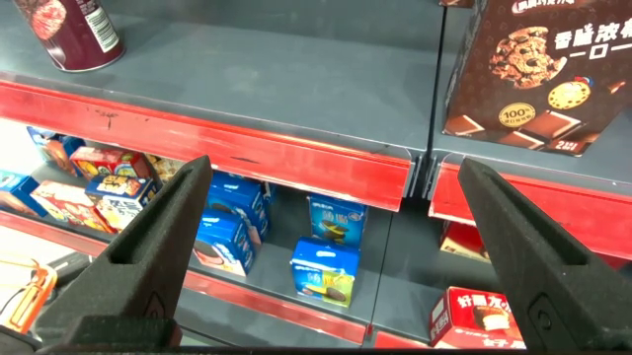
* **the brown cookie box near column 538, row 69 camera depth:** 179 millimeters.
* **the maroon chips can near column 79, row 35 depth:** 293 millimeters.
* **the spot at pixel column 589, row 73 range from camera:** 173 millimeters.
* **distance camera to the spot at pixel column 68, row 56:** 301 millimeters.
* **distance camera to the spot at pixel column 225, row 26:** 373 millimeters.
